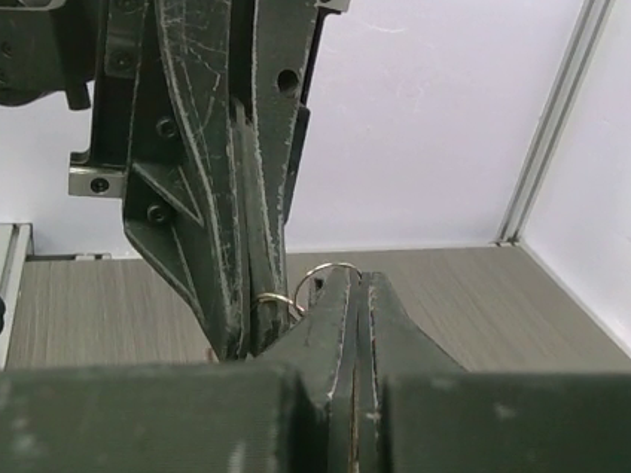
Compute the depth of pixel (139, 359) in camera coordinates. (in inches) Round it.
23 in.
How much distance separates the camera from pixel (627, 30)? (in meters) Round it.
0.75 m.
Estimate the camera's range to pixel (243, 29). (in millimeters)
177 mm.
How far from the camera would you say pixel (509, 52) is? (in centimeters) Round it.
79 cm.
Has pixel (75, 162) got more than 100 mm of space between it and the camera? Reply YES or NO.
YES.
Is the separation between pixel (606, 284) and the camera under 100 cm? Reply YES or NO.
YES.
